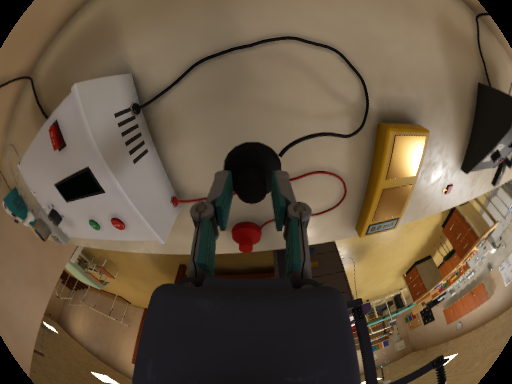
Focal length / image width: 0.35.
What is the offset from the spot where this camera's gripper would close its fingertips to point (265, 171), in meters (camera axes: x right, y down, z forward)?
(0.011, -0.018, 0.013)

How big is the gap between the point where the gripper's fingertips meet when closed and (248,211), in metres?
0.16

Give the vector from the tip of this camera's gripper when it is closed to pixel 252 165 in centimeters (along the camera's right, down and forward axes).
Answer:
(0.0, -2.3, 1.0)

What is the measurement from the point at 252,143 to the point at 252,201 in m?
0.05

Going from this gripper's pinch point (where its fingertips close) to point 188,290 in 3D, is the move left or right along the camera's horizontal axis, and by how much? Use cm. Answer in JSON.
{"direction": "left", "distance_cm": 1.9}

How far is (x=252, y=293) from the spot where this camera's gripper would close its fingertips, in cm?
9.1

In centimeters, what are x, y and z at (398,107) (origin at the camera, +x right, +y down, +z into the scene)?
(20.9, -12.4, 17.8)

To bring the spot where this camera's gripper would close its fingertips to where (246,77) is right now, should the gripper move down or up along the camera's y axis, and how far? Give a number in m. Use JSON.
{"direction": "up", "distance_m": 0.132}

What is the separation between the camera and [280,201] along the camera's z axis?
10.9cm

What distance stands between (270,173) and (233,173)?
3.2 cm

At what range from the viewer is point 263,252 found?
6.051ft

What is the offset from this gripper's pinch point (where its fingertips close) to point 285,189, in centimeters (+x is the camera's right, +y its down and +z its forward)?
(2.3, -0.3, -1.8)

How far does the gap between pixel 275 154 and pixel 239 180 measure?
0.04 m

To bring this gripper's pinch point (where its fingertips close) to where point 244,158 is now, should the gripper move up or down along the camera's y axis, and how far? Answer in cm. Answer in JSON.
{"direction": "up", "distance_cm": 2.9}

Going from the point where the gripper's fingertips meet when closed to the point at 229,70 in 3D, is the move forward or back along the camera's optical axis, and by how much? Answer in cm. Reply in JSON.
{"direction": "forward", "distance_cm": 3.2}

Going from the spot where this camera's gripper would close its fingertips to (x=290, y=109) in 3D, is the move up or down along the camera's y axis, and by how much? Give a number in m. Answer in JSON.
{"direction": "up", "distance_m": 0.101}

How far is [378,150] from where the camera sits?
20.7cm

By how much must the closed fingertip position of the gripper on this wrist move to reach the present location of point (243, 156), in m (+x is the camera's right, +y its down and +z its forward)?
(-0.007, -0.031, 0.009)

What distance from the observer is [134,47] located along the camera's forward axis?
134 millimetres

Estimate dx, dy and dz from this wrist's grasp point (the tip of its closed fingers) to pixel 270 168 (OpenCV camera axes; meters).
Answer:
(0.016, -0.021, 0.014)
